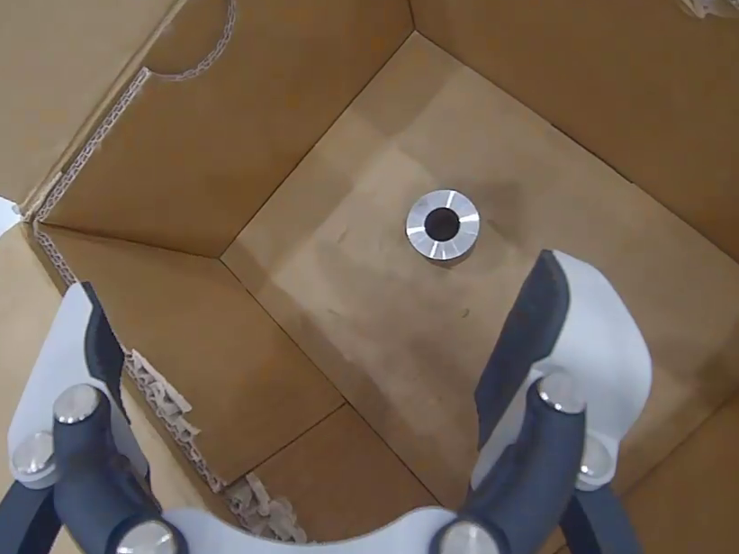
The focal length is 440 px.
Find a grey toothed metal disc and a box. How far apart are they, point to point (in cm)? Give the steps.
Grey toothed metal disc: pixel (444, 223), depth ≈ 23.3 cm
Box: pixel (208, 15), depth ≈ 18.5 cm
Difference across the image ≈ 14.5 cm
Depth difference = 23.3 − 18.5 = 4.8 cm
Straight-line distance = √(difference across the image² + depth difference²) = √(14.5² + 4.8²) = 15.3 cm
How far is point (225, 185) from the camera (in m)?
0.27
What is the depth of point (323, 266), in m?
0.30
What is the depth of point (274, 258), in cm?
31.2
